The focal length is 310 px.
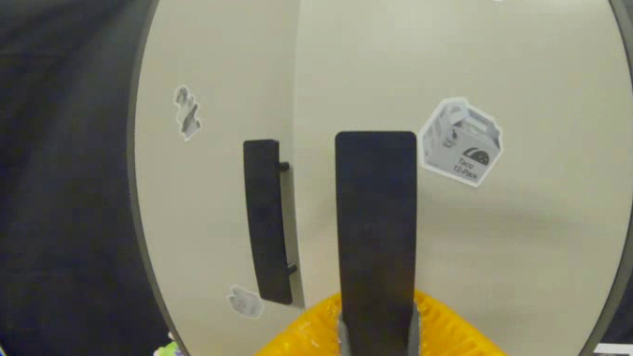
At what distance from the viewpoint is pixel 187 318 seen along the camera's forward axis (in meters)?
0.339

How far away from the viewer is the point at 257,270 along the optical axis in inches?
9.05

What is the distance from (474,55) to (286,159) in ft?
0.544

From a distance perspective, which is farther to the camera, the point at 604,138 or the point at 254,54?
the point at 254,54

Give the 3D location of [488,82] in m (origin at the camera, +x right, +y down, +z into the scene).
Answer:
(0.088, -0.058, 0.132)

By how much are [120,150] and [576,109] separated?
1133 mm

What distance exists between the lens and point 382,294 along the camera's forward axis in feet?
0.361

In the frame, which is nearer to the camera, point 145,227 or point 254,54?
point 254,54

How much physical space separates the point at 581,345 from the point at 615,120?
239mm

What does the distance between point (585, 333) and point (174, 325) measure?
0.503 meters

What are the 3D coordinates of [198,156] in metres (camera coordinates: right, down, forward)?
(-0.118, -0.023, 0.282)

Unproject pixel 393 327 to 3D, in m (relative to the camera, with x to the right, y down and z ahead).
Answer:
(0.030, 0.073, 0.111)

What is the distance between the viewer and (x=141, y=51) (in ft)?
1.043

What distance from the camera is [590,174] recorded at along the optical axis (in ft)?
0.393

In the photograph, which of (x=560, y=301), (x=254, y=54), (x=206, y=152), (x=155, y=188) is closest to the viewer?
(x=560, y=301)

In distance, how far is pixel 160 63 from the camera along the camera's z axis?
30.1 centimetres

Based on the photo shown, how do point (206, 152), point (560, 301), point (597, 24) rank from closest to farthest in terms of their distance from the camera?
point (597, 24)
point (560, 301)
point (206, 152)

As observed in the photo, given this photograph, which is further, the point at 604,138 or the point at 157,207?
the point at 157,207

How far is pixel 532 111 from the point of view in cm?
12.7

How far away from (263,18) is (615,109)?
294 millimetres

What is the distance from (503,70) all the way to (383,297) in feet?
0.467

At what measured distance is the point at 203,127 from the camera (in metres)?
0.276

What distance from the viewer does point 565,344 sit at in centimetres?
15.6
